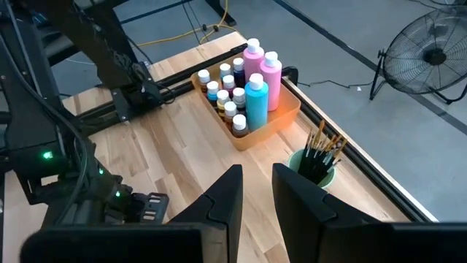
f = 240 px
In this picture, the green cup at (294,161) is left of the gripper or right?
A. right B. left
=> A. right
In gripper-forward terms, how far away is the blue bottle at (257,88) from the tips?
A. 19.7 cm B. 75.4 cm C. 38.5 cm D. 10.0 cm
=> C. 38.5 cm
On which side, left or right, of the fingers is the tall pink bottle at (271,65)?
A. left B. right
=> B. right
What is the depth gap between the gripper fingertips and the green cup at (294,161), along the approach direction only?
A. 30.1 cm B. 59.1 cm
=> A. 30.1 cm
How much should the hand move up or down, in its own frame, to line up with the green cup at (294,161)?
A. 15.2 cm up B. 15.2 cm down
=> B. 15.2 cm down
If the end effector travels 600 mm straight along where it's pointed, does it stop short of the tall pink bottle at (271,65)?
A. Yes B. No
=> B. No
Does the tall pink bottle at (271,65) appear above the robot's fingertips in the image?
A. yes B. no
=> A. yes
